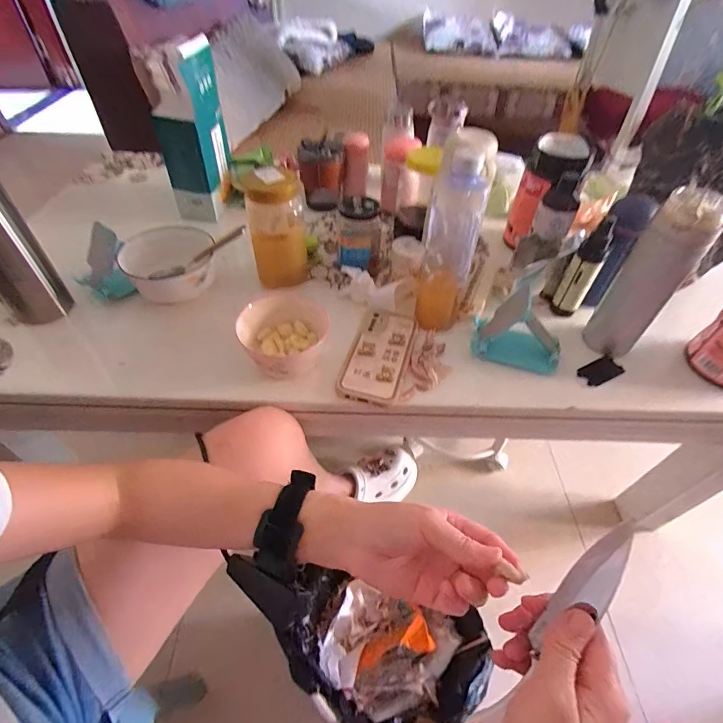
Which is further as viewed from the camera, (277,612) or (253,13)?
(253,13)

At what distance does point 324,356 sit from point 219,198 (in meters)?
0.44

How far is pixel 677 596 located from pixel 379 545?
0.90 m

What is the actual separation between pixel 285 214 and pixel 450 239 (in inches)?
8.97

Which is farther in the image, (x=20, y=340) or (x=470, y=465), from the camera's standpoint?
(x=470, y=465)

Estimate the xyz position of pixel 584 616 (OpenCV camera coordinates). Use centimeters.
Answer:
(13.7, 15.7, 24.4)

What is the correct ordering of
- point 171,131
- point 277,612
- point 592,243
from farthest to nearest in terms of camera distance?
point 171,131 → point 592,243 → point 277,612

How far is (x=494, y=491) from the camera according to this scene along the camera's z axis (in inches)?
36.93

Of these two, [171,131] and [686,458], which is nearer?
[171,131]

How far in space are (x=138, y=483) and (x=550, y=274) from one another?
0.58m

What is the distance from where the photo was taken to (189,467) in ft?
1.11

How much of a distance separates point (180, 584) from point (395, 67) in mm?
2610

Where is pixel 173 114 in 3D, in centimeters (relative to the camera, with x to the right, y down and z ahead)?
(-29.3, -38.5, 61.7)

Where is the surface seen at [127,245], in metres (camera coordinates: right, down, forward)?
(-0.338, -0.168, 0.570)

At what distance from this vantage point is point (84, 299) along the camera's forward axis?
1.932 feet

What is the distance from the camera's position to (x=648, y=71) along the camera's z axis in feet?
3.85

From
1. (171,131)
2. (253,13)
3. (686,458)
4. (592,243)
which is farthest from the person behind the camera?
(253,13)

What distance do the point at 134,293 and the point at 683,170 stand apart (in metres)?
0.78

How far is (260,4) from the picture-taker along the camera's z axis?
213.5 cm

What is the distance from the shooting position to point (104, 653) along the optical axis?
38.6cm

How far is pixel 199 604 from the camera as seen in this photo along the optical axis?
0.74 meters

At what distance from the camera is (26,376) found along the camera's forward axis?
0.50m

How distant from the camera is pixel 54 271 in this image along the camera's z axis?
1.846 feet
